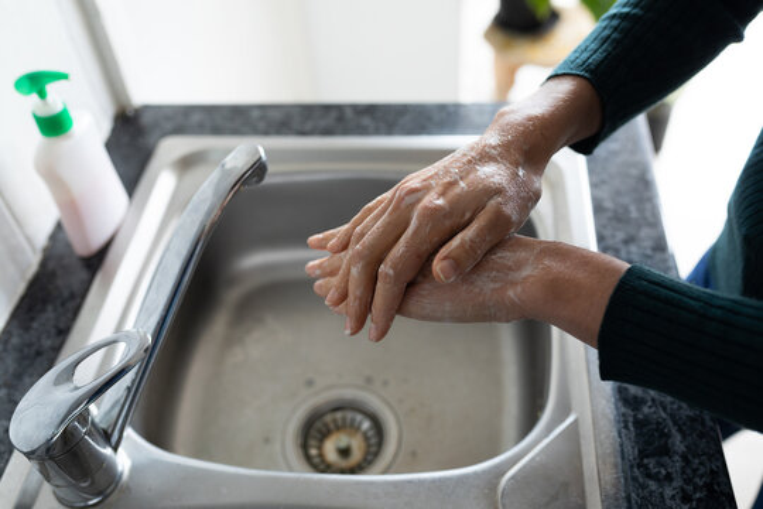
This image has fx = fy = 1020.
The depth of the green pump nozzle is 876 mm.
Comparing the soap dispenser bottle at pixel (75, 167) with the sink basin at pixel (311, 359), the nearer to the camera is the soap dispenser bottle.
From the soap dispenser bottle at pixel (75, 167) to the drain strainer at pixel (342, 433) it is 361 mm.
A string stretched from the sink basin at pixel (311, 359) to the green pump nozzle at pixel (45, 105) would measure 365 mm.
